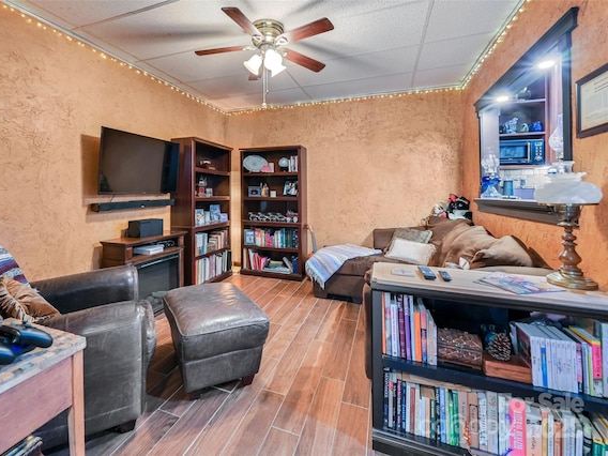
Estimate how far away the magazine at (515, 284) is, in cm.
127.8
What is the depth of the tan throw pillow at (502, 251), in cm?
176.8
